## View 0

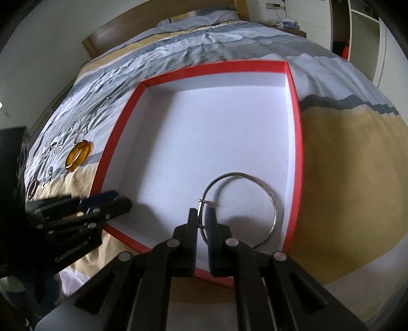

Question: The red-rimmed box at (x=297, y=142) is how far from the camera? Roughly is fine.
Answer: Roughly 0.10m

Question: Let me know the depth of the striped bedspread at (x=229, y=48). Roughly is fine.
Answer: Roughly 0.33m

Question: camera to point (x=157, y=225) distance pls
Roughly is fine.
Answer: Roughly 0.14m

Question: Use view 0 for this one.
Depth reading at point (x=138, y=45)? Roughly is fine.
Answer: Roughly 0.90m

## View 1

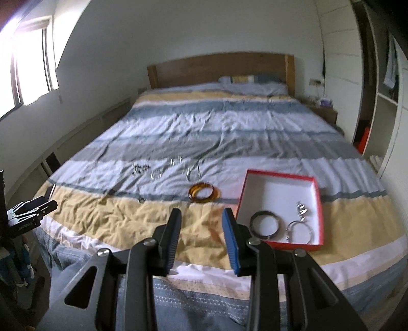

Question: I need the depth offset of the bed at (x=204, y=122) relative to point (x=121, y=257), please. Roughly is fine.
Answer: Roughly 0.80m

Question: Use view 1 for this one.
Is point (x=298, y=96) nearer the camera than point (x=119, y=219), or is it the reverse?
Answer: Point (x=119, y=219)

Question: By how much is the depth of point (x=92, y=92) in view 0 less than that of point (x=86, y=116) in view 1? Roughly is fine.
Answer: 0.84m

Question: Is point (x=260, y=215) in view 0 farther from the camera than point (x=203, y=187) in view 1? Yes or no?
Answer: No

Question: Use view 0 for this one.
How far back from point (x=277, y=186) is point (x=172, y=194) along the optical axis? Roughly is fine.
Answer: Roughly 0.03m

